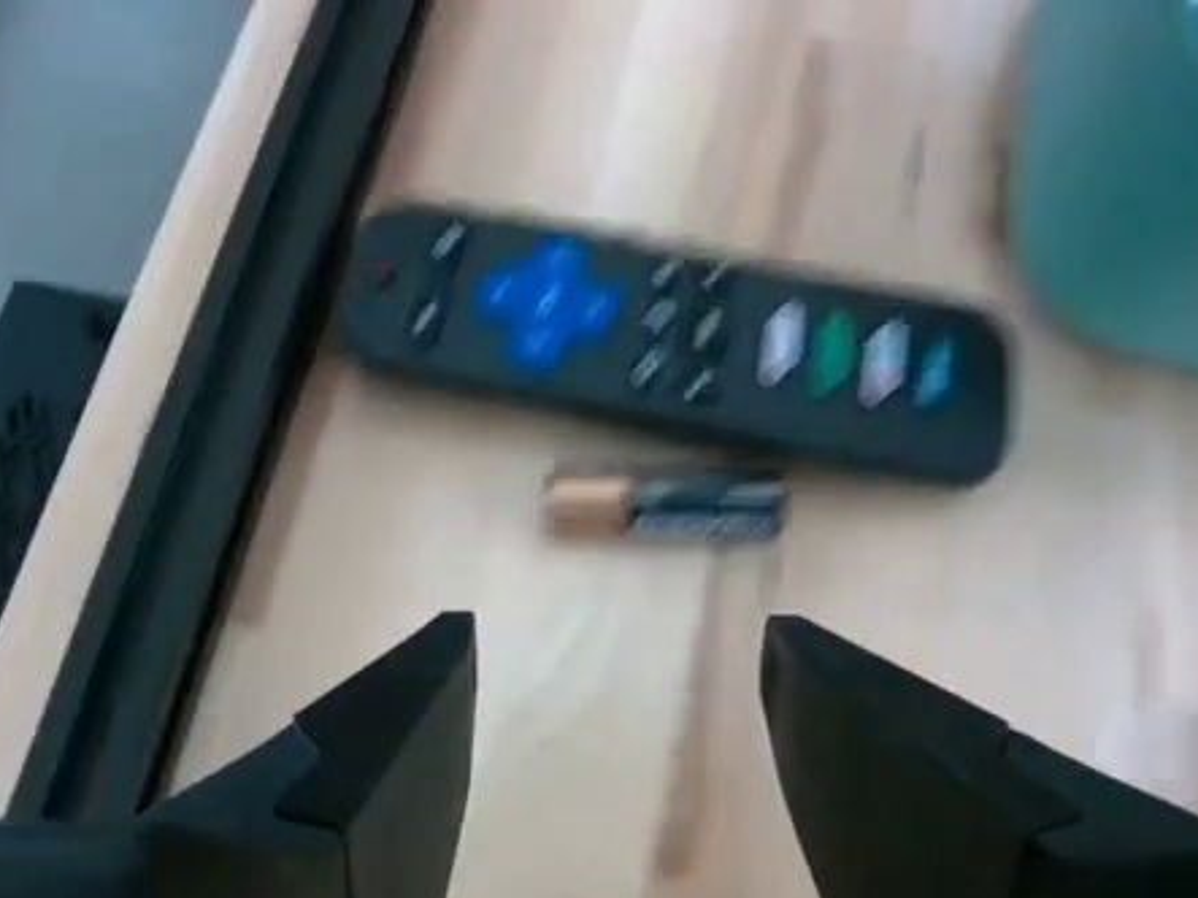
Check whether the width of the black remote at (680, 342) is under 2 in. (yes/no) yes
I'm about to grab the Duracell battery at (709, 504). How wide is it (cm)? 1.3 cm
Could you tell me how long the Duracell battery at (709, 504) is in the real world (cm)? 4.8 cm
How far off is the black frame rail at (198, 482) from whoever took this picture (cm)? 16.7 cm
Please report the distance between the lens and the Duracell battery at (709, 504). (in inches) 6.9 in
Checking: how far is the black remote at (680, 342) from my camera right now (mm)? 176 mm
